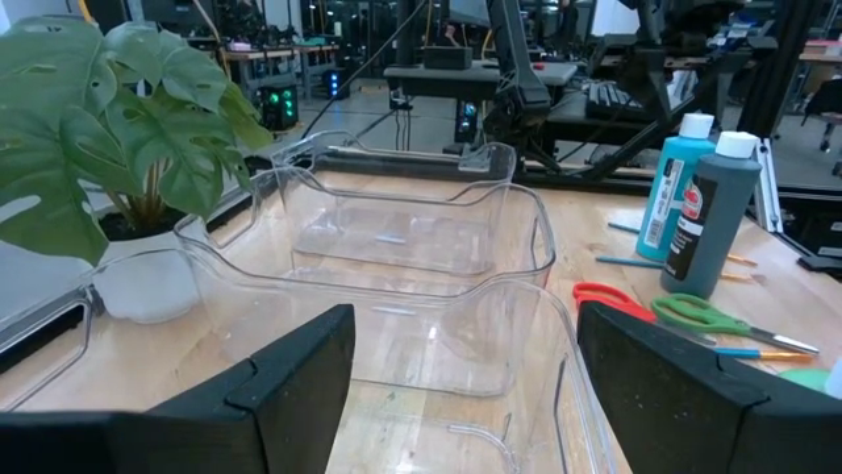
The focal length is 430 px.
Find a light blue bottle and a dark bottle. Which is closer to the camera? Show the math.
Light blue bottle: at (686, 146), depth ≈ 43.4 cm
Dark bottle: at (720, 186), depth ≈ 37.2 cm
Comparison: 37.2 < 43.4
Closer: dark bottle
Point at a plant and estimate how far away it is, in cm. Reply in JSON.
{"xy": [145, 145], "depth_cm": 25.4}
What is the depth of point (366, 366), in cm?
31.5
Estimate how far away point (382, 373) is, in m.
0.315
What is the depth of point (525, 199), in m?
0.378
